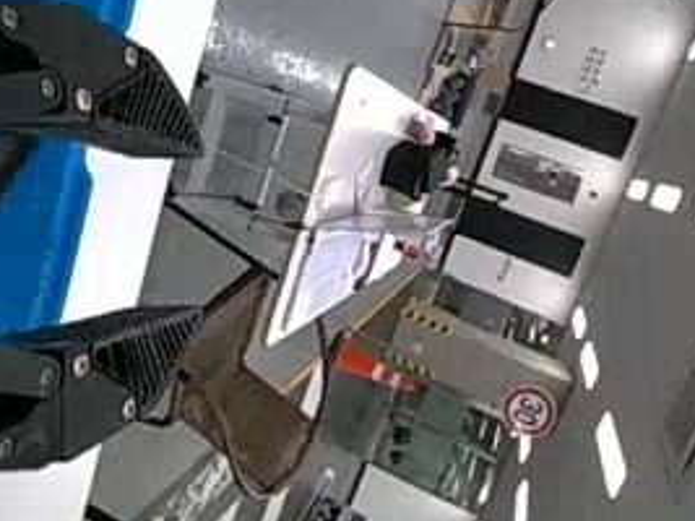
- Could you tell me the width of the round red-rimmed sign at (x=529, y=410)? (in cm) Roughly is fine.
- Around 45cm.
